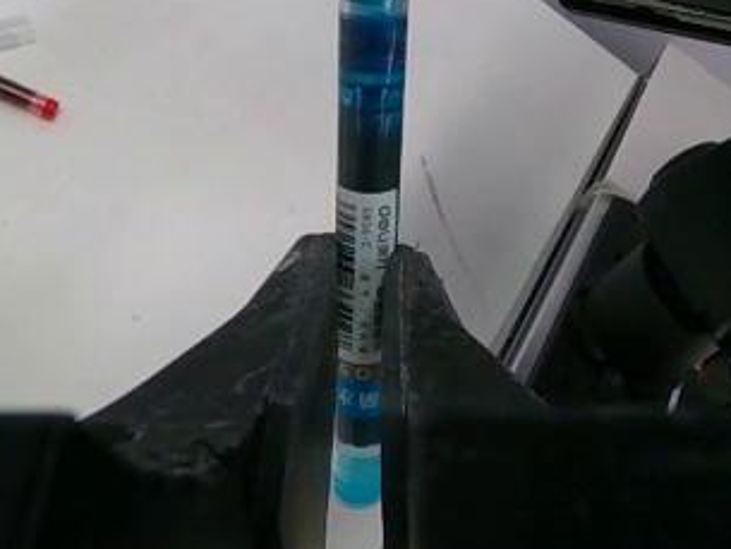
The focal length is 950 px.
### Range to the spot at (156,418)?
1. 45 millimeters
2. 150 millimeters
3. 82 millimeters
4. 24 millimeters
3

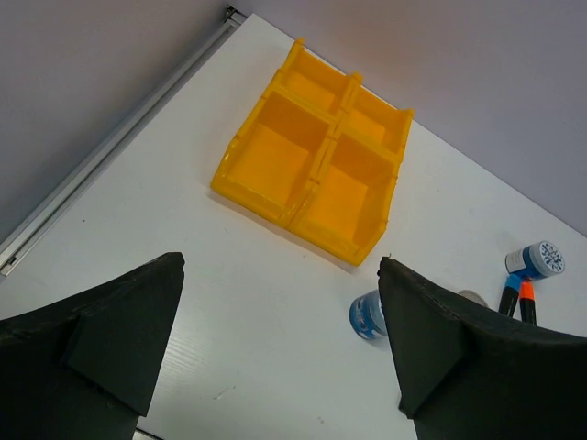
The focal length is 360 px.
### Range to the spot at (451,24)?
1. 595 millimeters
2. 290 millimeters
1

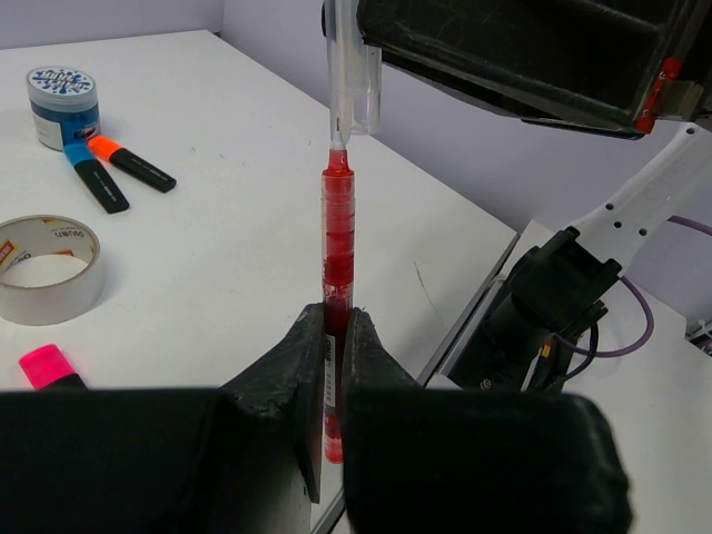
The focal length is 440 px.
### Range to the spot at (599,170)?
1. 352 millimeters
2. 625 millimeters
2

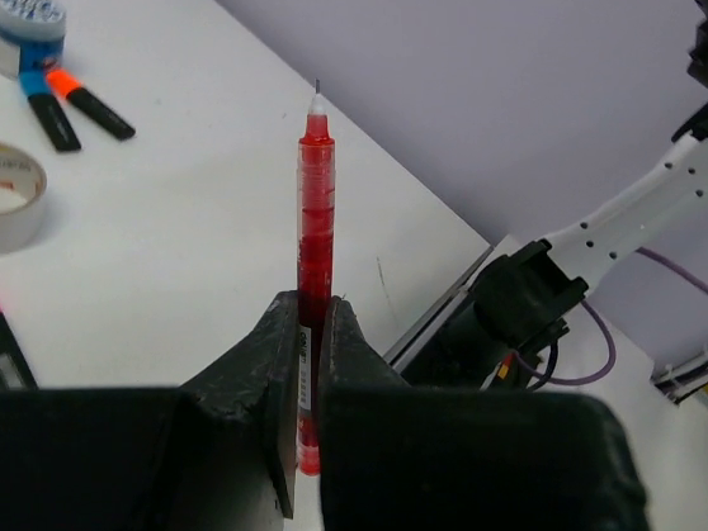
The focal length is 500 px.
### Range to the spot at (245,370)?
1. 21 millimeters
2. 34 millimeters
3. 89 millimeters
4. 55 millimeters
3

